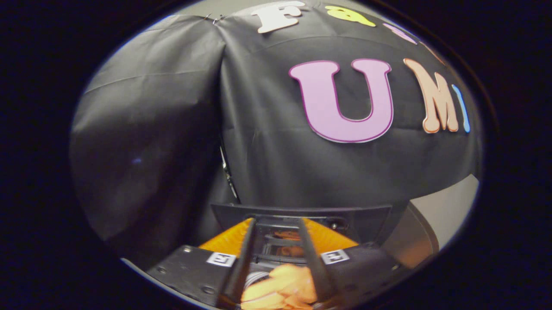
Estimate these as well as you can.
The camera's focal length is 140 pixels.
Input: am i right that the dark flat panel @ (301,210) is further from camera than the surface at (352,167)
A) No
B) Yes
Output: A
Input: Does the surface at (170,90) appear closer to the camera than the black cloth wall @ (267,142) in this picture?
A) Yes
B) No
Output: A
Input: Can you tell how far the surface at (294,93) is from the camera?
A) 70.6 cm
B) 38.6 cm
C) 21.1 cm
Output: B
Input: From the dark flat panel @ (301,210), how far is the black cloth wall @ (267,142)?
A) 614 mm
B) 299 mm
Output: B
